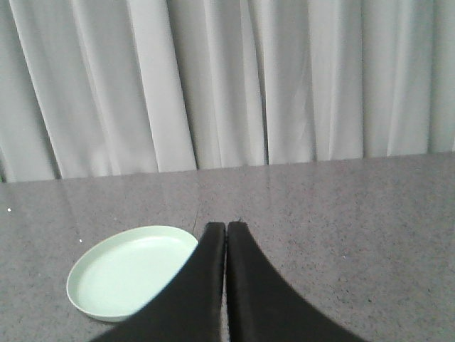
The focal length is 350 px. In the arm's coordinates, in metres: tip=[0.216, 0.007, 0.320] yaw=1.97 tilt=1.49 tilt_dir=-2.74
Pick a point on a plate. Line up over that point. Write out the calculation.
Plate: pixel (124, 273)
Spot straight below the gripper: below the image
Offset right in the image ≈ -0.165 m
Offset up in the image ≈ 0.278 m
Image right, in the arm's axes = (cos(yaw), sin(yaw)) = (cos(1.97), sin(1.97)) = (-0.389, 0.921)
Image up, in the arm's axes = (-sin(yaw), cos(yaw)) = (-0.921, -0.389)
Move = offset right × image right + offset up × image up = -0.165 × (-0.389, 0.921) + 0.278 × (-0.921, -0.389) = (-0.192, -0.260) m
New position = tip + move = (0.216, 0.007) + (-0.192, -0.260) = (0.024, -0.253) m
Length of the move = √((-0.192)² + (-0.260)²) = 0.323 m
Already lined up (within 0.02 m)? 0.323 ≥ 0.02, so no
